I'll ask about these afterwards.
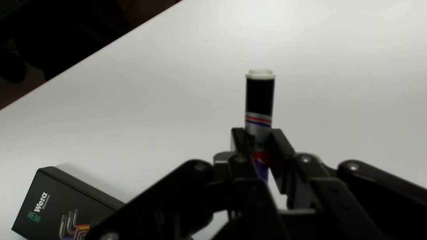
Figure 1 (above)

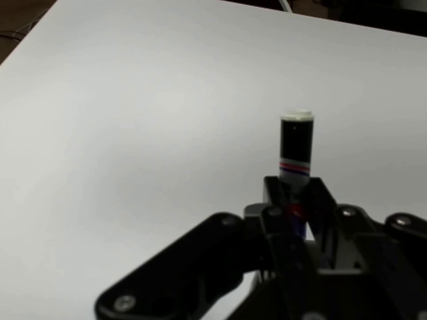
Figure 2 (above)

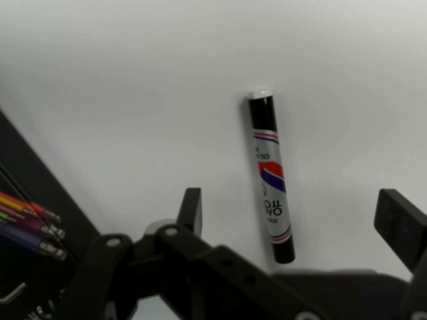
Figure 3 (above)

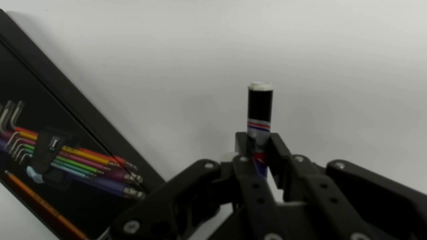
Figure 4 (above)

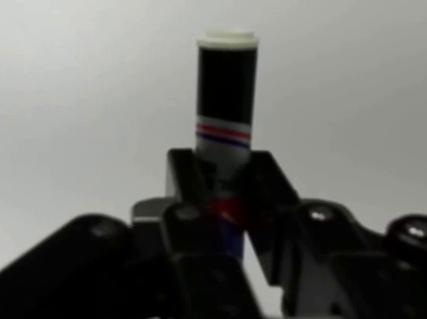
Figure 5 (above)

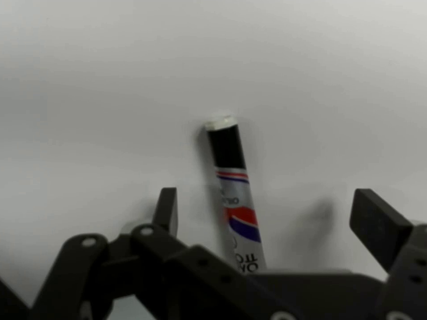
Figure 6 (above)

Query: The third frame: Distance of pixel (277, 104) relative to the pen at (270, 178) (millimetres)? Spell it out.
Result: forty-eight millimetres
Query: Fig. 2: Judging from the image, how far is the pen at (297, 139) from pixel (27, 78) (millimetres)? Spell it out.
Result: four hundred forty millimetres
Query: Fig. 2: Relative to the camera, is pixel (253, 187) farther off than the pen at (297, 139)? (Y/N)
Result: Y
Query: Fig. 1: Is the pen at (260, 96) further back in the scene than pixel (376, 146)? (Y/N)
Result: N
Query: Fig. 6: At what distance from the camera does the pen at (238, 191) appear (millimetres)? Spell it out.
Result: one hundred sixty-two millimetres
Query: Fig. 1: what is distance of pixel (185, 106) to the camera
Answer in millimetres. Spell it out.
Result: four hundred eighteen millimetres
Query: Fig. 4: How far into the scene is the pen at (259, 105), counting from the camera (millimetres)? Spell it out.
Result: one hundred fifty-two millimetres
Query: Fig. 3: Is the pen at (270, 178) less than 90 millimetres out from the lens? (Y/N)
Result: N
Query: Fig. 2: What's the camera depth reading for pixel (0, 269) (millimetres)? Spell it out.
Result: three hundred fourteen millimetres
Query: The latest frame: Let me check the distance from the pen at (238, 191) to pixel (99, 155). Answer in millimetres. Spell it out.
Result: seventy-five millimetres
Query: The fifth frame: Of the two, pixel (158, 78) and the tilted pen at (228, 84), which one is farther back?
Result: pixel (158, 78)
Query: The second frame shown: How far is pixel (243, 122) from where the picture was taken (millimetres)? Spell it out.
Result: four hundred forty-eight millimetres
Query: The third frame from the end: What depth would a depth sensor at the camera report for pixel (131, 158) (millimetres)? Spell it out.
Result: two hundred twelve millimetres
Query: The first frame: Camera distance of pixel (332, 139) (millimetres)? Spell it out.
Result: three hundred ninety-two millimetres
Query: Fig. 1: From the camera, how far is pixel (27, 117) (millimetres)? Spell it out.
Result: four hundred forty-eight millimetres
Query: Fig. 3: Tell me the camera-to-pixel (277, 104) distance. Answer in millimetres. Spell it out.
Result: two hundred nine millimetres
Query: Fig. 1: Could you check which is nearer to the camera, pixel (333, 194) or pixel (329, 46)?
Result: pixel (333, 194)
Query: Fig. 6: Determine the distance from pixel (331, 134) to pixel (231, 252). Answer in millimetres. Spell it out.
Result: eighty-five millimetres
